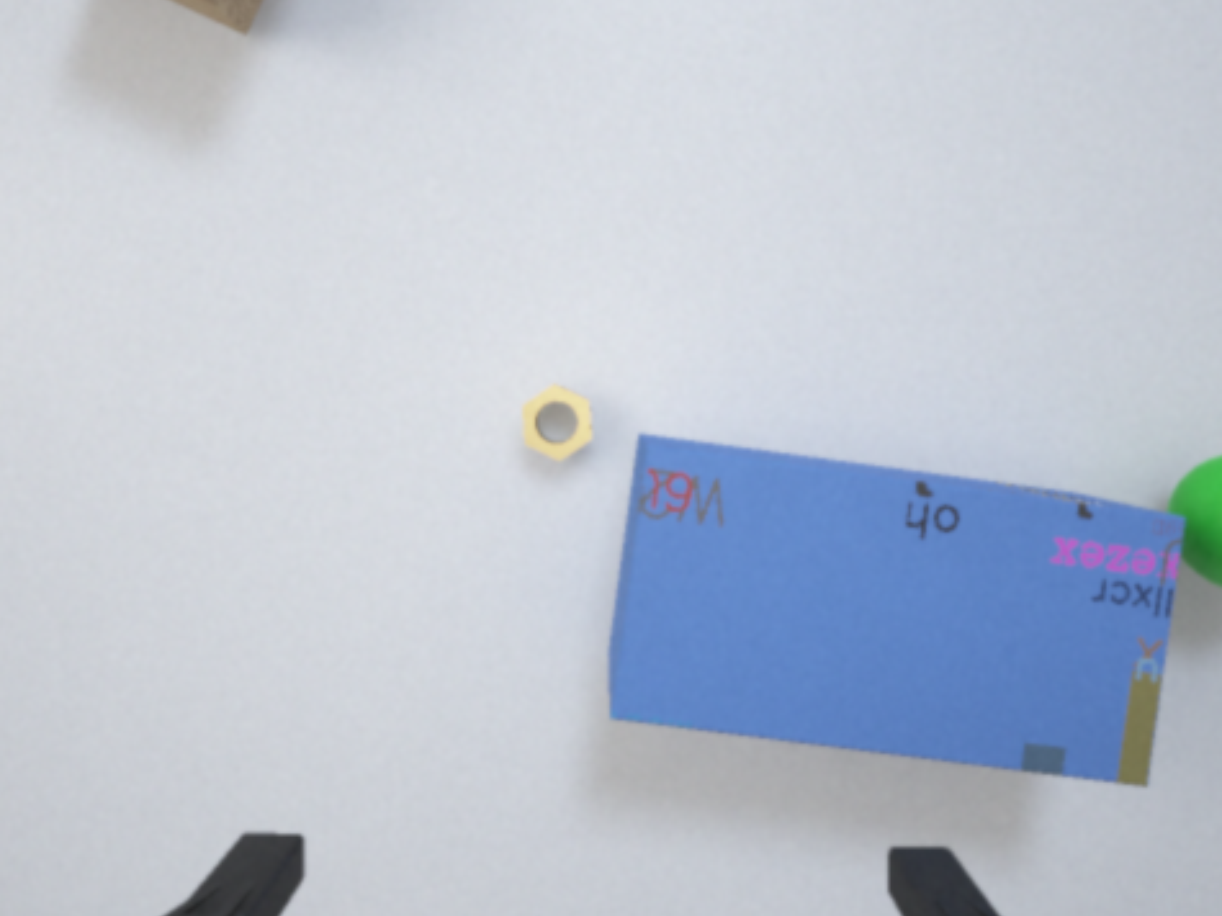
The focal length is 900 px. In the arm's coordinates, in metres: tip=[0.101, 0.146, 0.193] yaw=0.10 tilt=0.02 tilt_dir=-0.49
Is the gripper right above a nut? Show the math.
Nut: pixel (541, 438)
Spot straight below the gripper: (597, 629)
Error right in the picture: about -0.017 m
Error up in the picture: about 0.057 m
Picture right, in the arm's axes = (cos(yaw), sin(yaw)) = (cos(0.10), sin(0.10)) = (0.995, 0.100)
Picture up, in the arm's axes = (-sin(yaw), cos(yaw)) = (-0.100, 0.995)
Move = error right * picture right + error up * picture up = -0.017 * (0.995, 0.100) + 0.057 * (-0.100, 0.995) = (-0.023, 0.055) m
Target = tip + move = (0.101, 0.146) + (-0.023, 0.055) = (0.078, 0.201) m
Distance to move = sqrt((-0.023)^2 + 0.055^2) = 0.060 m
Lined up (within 0.02 m)? 0.060 >= 0.02, so no
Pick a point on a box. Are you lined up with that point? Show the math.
Box: pixel (891, 611)
Spot straight below the gripper: (597, 629)
Error right in the picture: about 0.070 m
Error up in the picture: about 0.020 m
Picture right, in the arm's axes = (cos(yaw), sin(yaw)) = (cos(0.10), sin(0.10)) = (0.995, 0.100)
Picture up, in the arm's axes = (-sin(yaw), cos(yaw)) = (-0.100, 0.995)
Move = error right * picture right + error up * picture up = 0.070 * (0.995, 0.100) + 0.020 * (-0.100, 0.995) = (0.068, 0.027) m
Target = tip + move = (0.101, 0.146) + (0.068, 0.027) = (0.169, 0.173) m
Distance to move = sqrt(0.068^2 + 0.027^2) = 0.073 m
Lined up (within 0.02 m)? 0.073 >= 0.02, so no
